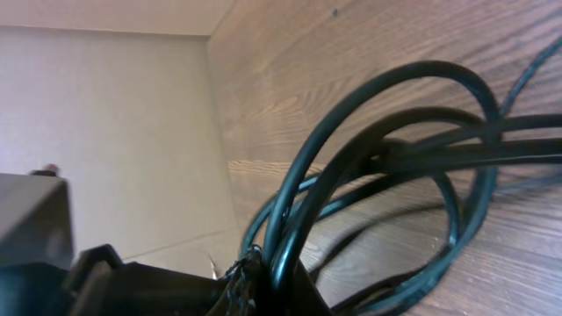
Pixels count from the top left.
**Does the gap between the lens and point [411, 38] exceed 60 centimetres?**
nope

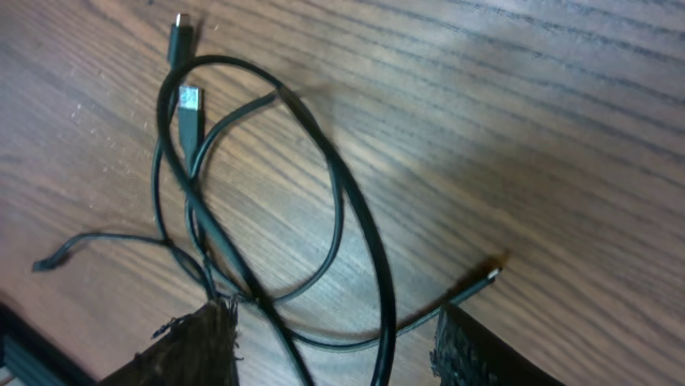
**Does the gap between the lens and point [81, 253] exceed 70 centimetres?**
nope

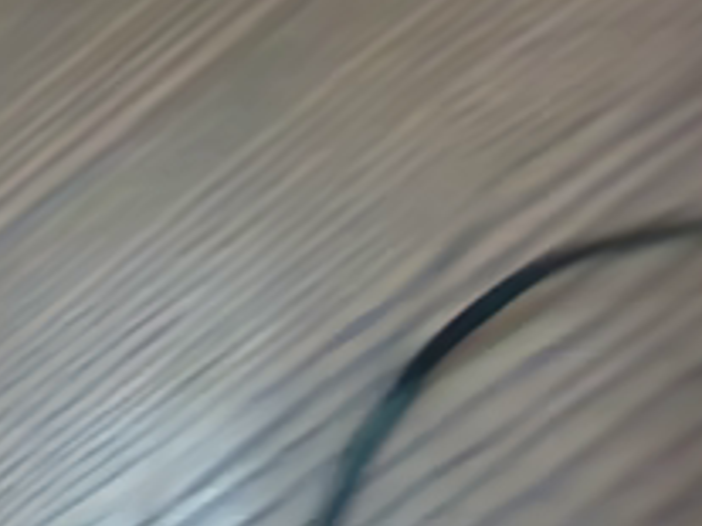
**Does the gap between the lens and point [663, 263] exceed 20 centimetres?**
yep

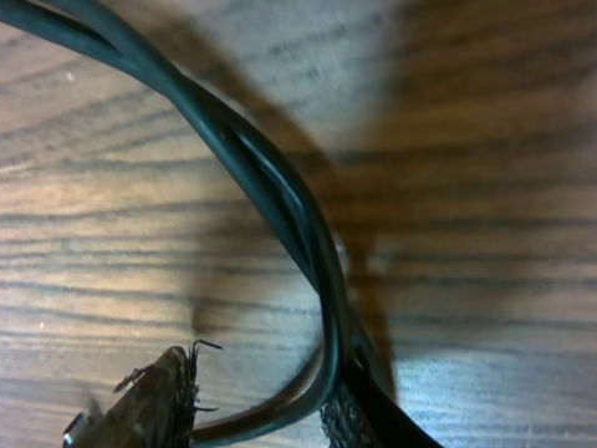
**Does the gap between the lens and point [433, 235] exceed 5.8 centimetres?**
yep

